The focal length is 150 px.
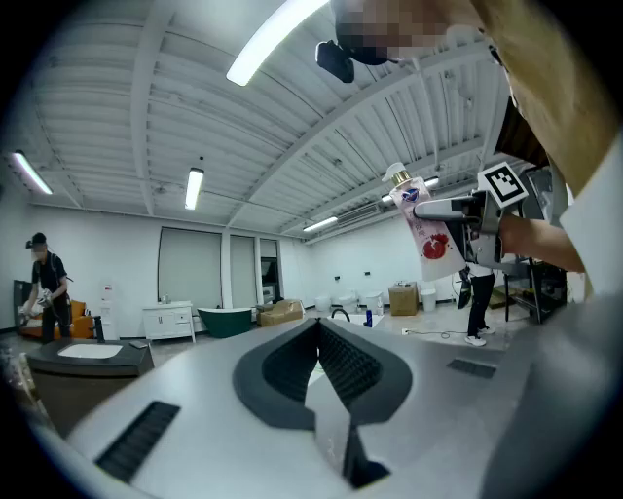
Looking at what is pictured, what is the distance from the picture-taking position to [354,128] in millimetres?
1577

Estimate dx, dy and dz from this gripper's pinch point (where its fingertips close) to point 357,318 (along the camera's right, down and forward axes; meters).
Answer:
(0.553, 0.863, 1.648)

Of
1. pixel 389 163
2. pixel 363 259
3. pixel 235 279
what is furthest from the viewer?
pixel 363 259

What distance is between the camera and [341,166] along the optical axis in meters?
2.29

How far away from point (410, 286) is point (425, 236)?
3.51 m

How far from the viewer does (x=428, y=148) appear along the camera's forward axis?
1824mm

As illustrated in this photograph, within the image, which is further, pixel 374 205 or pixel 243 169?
pixel 374 205

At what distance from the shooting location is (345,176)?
8.477 ft

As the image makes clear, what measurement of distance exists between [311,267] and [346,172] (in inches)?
156.59

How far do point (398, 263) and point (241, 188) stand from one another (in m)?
4.20

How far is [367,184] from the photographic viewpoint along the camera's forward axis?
9.121 ft

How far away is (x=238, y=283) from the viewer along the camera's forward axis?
374.8 cm

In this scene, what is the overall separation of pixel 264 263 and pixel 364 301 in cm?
336.3

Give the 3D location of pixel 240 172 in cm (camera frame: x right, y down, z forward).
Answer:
(-119.6, -123.4, 208.0)

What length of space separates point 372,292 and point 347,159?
344.2 cm

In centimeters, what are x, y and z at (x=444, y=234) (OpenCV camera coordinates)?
(21.0, -2.2, 19.1)

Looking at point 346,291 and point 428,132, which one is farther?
point 346,291

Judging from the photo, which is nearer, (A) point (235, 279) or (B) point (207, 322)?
(B) point (207, 322)

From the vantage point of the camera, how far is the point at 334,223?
15.631 feet

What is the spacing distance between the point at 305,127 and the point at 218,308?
4180 millimetres

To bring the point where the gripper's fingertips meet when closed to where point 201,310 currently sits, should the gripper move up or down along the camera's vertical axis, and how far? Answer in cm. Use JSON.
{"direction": "down", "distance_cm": 124.0}

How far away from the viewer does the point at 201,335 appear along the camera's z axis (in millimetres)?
2525

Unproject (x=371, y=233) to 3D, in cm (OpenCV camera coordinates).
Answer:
(174.6, -44.5, 432.6)

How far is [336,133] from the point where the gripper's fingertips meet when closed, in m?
2.21

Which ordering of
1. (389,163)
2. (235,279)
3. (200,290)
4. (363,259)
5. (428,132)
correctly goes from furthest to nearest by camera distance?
(363,259)
(235,279)
(200,290)
(389,163)
(428,132)

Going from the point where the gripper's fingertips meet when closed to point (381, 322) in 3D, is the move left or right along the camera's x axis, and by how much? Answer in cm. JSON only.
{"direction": "right", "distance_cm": 74.2}

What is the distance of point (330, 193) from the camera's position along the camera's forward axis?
3.12 metres
